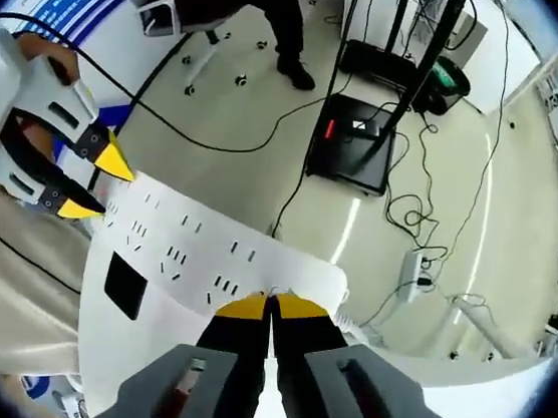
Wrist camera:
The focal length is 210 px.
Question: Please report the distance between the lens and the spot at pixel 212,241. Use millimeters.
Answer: 135

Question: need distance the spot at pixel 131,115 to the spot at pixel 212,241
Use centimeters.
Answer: 154.5

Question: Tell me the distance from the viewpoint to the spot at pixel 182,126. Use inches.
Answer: 40.7

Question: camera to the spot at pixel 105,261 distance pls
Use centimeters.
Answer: 15.3

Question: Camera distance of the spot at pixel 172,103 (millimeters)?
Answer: 1076

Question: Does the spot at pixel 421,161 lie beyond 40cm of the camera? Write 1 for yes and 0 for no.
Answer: 1

